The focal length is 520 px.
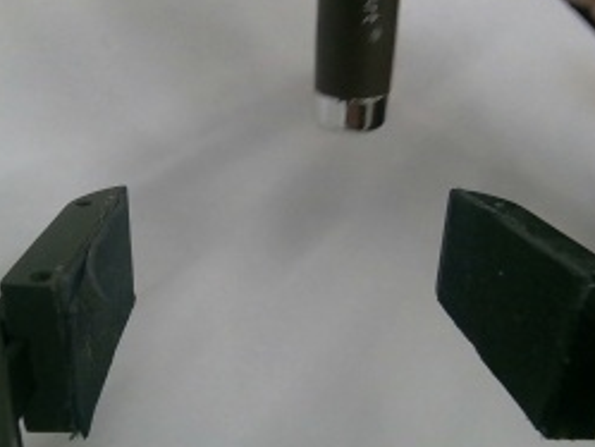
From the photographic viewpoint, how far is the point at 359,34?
0.120m

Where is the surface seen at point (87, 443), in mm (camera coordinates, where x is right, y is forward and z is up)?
(-52, 124, -55)

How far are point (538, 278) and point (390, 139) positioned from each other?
0.173 metres

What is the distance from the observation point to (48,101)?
0.519 feet

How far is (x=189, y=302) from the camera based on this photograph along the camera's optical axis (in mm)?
156

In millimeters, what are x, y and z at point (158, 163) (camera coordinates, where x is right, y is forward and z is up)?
(-47, 172, 20)

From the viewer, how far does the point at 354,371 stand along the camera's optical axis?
18.0 centimetres

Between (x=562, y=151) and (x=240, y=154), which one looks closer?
(x=240, y=154)

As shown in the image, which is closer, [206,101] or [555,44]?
[206,101]

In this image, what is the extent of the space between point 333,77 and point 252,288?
2.99 inches

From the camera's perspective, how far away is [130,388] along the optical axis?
0.444 feet

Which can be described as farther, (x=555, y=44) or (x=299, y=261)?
(x=555, y=44)

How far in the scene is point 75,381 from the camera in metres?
0.069

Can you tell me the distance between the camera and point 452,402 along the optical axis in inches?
7.80

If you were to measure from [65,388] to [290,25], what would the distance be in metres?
0.215

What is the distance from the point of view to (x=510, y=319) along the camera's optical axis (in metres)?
0.090

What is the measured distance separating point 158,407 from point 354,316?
0.080 metres

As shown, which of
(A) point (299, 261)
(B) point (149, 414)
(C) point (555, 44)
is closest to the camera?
(B) point (149, 414)

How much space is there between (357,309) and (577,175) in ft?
0.695

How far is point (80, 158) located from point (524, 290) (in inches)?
5.07

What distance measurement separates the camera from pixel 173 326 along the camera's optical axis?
0.492ft

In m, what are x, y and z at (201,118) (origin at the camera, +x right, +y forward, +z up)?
(-0.036, 0.191, 0.039)

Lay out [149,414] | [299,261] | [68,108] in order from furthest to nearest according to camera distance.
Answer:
[299,261], [68,108], [149,414]
